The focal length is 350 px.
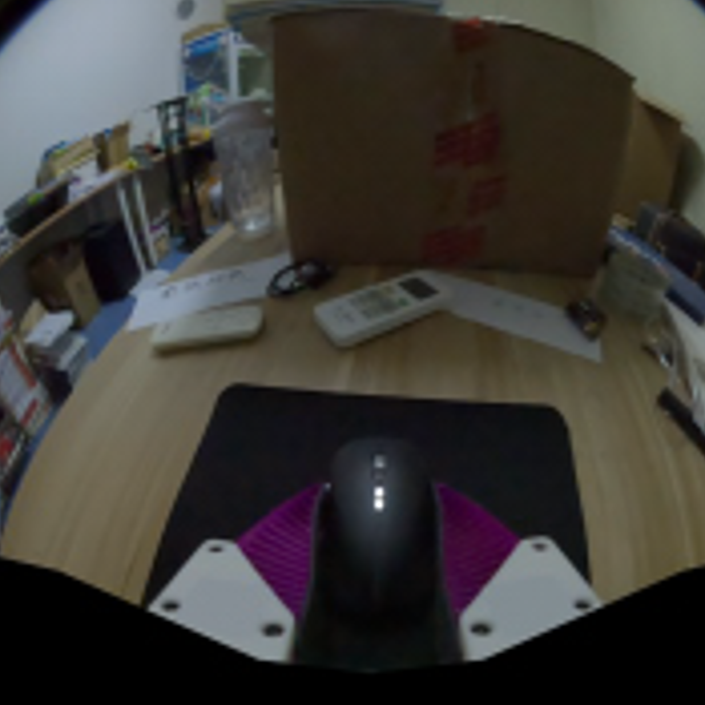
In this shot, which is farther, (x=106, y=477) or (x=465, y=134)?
(x=465, y=134)

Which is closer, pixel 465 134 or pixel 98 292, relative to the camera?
pixel 465 134

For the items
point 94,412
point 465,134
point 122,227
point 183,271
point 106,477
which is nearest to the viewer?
point 106,477

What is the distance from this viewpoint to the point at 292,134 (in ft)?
1.00

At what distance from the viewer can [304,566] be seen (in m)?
0.09

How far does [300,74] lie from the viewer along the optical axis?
0.848 feet

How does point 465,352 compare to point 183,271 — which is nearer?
point 465,352

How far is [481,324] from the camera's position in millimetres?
325

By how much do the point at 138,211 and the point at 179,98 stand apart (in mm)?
822

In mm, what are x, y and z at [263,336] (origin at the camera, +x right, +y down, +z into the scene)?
(-82, -15, 321)

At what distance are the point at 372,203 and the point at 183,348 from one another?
245mm

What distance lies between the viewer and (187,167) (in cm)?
204.6

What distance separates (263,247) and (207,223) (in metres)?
2.49

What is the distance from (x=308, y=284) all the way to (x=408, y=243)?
124 mm

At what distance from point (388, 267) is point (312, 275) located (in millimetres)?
94

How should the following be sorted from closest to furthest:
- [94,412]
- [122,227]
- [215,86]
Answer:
[94,412] → [122,227] → [215,86]

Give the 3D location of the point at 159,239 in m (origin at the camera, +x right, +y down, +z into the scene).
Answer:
(-1.390, -0.800, 2.150)

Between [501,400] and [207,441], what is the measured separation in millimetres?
218

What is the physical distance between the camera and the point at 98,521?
0.18 meters

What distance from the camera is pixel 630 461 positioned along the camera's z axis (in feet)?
0.64

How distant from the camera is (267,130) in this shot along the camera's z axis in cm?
40.6

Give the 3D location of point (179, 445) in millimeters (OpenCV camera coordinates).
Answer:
(-129, 68, 232)

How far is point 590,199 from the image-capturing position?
31.4 cm
